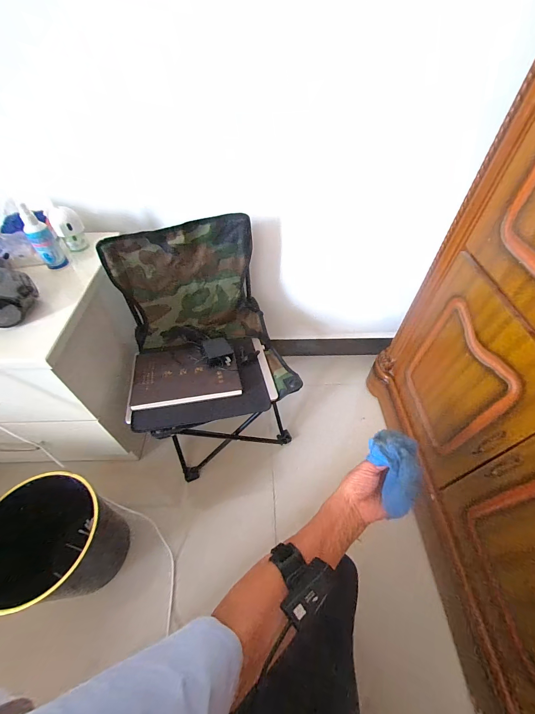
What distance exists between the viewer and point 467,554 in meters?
0.59

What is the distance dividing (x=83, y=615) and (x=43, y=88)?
1.42 meters

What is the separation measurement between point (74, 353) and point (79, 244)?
0.899 ft

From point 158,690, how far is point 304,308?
885 millimetres

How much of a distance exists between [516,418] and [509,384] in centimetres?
5.5

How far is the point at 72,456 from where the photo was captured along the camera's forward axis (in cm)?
78.3

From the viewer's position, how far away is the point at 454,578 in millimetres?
632

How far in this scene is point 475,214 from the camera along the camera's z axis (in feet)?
1.78

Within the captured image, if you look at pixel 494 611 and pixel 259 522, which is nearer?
pixel 494 611

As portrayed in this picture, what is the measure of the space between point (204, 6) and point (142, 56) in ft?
0.96

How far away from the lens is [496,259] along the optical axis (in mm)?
506

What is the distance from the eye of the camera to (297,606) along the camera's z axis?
0.33 m

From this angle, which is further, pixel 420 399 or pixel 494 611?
pixel 420 399

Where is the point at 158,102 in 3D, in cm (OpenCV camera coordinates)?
(-38.6, -89.8, 102.8)

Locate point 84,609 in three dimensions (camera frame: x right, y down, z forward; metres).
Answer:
(-0.423, 0.582, 0.674)

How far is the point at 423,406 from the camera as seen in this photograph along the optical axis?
2.439ft

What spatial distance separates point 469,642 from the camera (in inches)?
22.89

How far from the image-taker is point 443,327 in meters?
0.66

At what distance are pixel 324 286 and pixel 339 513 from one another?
711mm

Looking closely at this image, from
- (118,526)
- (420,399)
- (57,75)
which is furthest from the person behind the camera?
(57,75)

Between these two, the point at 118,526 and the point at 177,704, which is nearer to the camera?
the point at 177,704

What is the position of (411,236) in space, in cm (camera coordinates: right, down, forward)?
(43.9, -36.8, 88.9)

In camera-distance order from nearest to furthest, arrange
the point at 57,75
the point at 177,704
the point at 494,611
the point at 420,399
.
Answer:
the point at 177,704 < the point at 494,611 < the point at 420,399 < the point at 57,75
